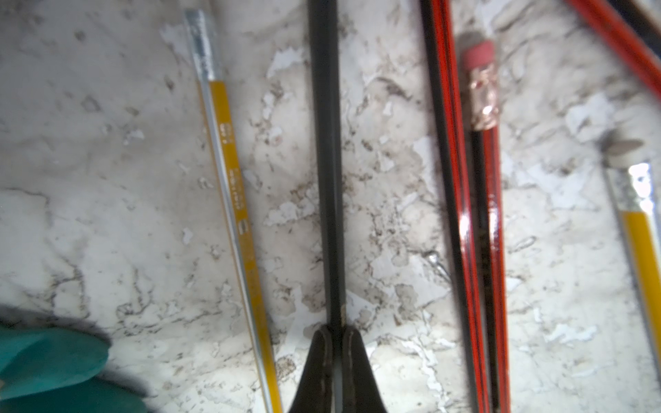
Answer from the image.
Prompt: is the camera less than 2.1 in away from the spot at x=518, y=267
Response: No

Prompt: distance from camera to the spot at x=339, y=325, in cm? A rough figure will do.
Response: Looks like 9 cm.

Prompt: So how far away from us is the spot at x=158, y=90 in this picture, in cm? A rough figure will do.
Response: I'd estimate 6 cm.

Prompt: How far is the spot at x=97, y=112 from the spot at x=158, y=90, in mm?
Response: Approximately 20 mm.

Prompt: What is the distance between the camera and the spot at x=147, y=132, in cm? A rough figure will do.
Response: It's roughly 7 cm from the lens.

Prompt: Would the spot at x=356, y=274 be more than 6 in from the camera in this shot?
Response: No

